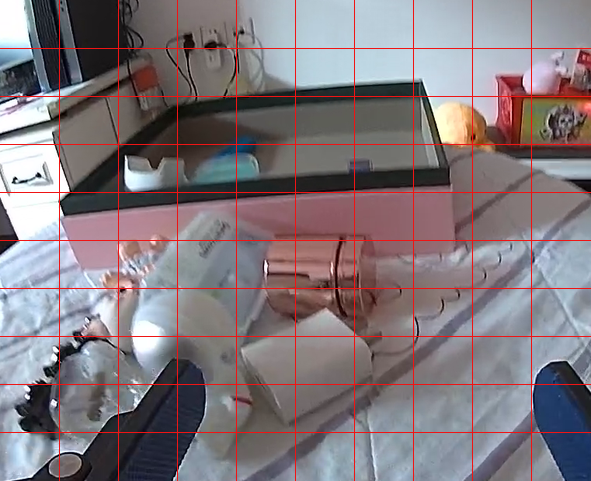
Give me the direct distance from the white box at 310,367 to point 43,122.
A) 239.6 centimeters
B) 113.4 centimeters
B)
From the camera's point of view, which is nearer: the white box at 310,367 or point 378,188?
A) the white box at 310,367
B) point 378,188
A)
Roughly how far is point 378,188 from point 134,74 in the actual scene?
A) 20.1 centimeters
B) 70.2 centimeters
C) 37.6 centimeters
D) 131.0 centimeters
D)
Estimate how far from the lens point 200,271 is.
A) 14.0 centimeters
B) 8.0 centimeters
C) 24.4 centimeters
C)
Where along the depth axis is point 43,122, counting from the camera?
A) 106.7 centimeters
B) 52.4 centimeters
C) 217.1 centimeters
A)
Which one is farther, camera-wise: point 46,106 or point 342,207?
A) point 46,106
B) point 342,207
A)
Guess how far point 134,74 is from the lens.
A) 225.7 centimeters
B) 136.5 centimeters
B)
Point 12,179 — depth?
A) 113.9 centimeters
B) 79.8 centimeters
A)
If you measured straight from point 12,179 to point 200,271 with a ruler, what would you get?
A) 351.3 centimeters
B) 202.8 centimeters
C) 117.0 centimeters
C)
